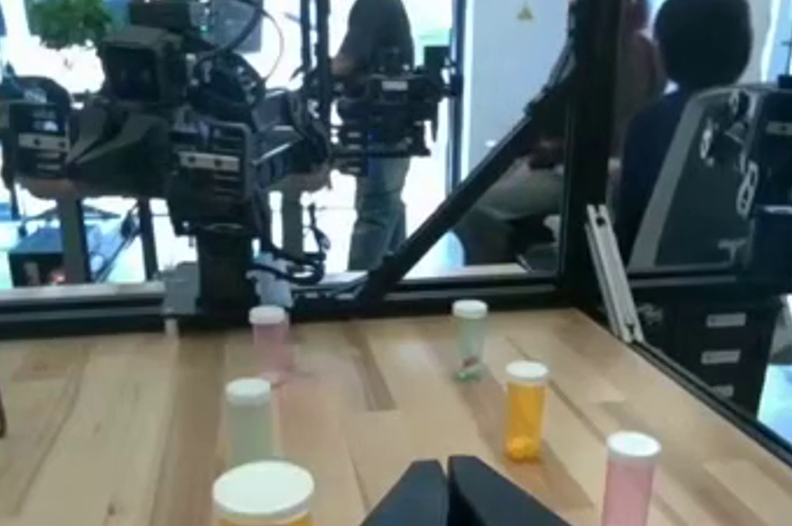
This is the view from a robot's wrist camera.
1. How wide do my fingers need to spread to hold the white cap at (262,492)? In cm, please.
4.2 centimetres wide.
